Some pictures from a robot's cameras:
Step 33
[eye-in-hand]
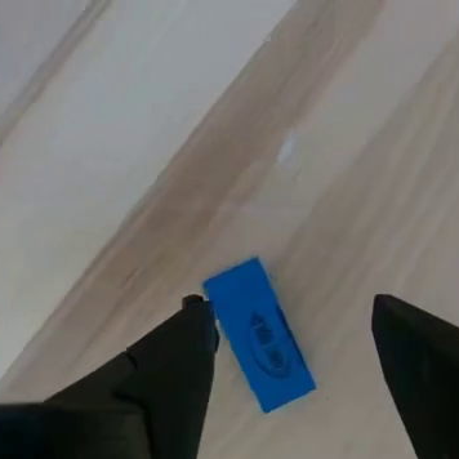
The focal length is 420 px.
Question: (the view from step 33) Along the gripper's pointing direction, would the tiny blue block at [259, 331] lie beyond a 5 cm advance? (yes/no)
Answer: no

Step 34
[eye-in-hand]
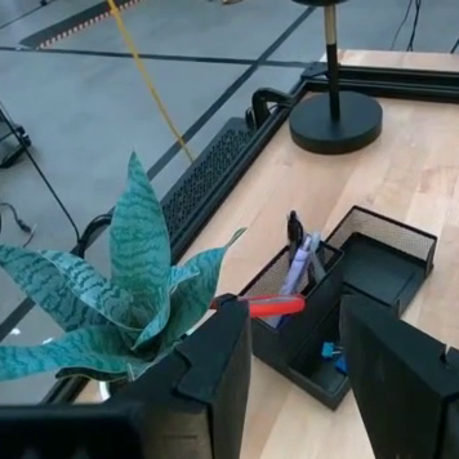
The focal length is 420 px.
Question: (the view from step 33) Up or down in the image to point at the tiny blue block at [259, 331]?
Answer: down

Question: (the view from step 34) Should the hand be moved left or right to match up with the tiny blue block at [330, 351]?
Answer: right

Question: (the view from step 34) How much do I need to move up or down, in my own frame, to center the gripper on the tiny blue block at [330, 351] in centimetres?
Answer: down by 20.1 cm

